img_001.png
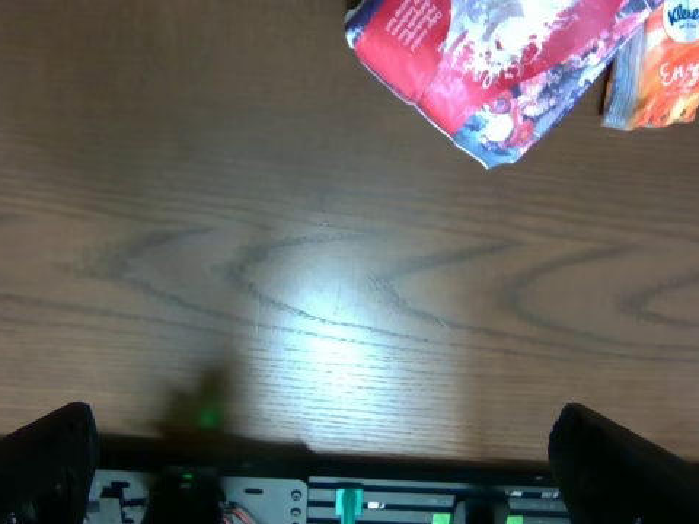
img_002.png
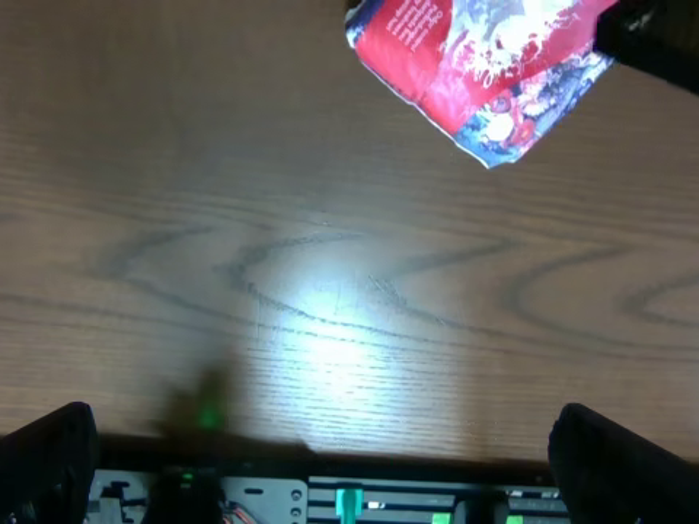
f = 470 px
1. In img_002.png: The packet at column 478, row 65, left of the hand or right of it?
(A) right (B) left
A
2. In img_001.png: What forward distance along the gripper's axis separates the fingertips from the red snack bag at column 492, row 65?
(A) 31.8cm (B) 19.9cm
B
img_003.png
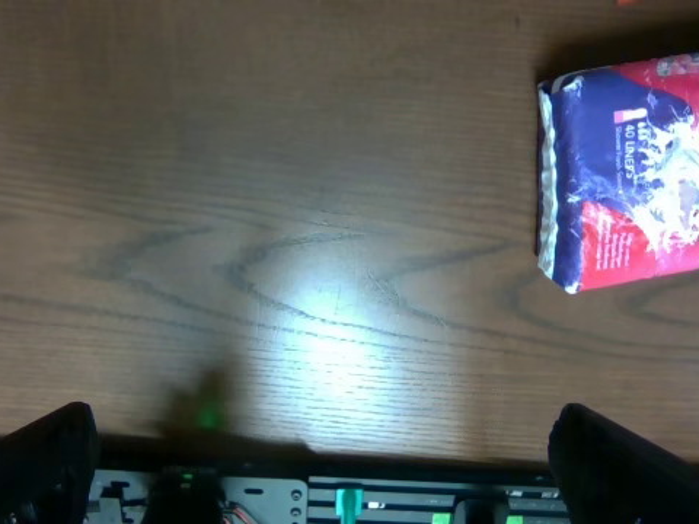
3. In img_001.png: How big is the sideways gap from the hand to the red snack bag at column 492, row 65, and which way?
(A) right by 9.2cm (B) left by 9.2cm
A
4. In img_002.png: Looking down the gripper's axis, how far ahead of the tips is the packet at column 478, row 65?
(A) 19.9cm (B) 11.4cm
A
